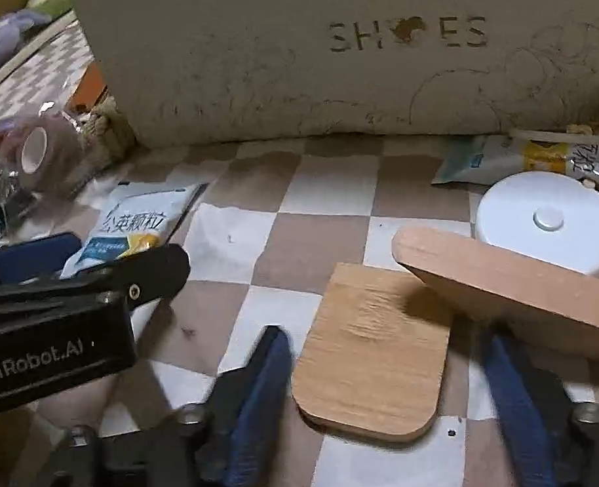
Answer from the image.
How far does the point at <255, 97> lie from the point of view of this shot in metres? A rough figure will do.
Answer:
0.19 m from the camera.
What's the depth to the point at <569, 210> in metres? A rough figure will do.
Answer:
Around 0.12 m.
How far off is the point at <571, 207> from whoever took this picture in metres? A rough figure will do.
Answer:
0.12 m.
